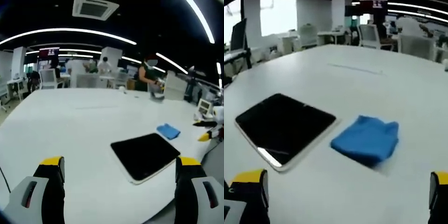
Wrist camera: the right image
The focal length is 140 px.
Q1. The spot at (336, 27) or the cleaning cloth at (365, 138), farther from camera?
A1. The spot at (336, 27)

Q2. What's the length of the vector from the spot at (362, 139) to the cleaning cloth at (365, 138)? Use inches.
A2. 0.2 inches

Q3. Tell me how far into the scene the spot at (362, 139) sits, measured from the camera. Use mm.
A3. 228 millimeters

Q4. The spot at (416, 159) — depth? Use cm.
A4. 19.6 centimeters

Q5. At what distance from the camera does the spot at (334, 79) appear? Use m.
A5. 0.483 meters

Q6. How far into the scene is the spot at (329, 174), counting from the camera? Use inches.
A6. 7.4 inches

